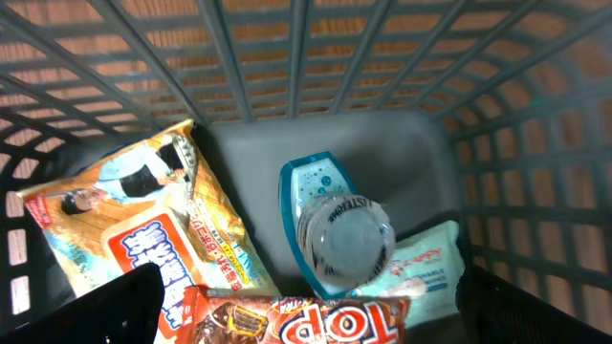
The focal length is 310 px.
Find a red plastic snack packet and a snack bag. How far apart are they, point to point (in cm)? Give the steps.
Red plastic snack packet: at (245, 320), depth ≈ 21.6 cm
Snack bag: at (141, 211), depth ≈ 22.8 cm
Difference across the image ≈ 10.9 cm
Depth difference = 22.8 - 21.6 = 1.2 cm
Straight-line distance = √(difference across the image² + depth difference²) = √(10.9² + 1.2²) = 11.0 cm
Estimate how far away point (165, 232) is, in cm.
22.8
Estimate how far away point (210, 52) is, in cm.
14.9
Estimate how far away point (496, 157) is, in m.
0.23
